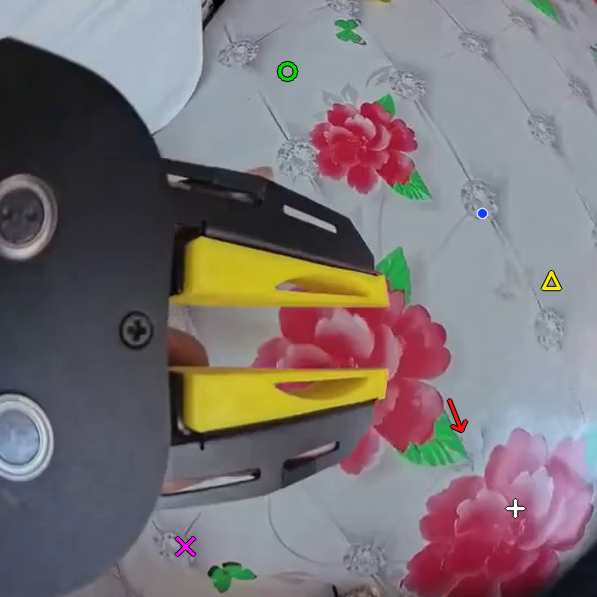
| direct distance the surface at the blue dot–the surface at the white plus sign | 0.247 m |
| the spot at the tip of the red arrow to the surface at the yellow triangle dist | 0.143 m |
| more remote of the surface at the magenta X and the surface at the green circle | The surface at the green circle |
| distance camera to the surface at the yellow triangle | 0.194 m |
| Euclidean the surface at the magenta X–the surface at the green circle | 0.376 m |
